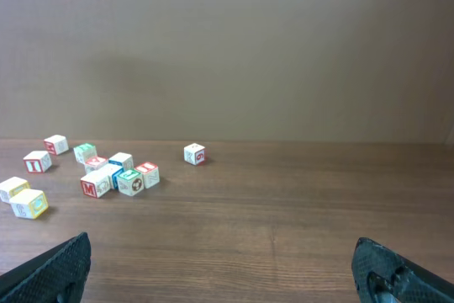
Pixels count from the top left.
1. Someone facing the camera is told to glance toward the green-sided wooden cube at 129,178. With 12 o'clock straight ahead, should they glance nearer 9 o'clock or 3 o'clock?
3 o'clock
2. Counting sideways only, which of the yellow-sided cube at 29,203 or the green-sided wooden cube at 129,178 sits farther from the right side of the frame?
the yellow-sided cube
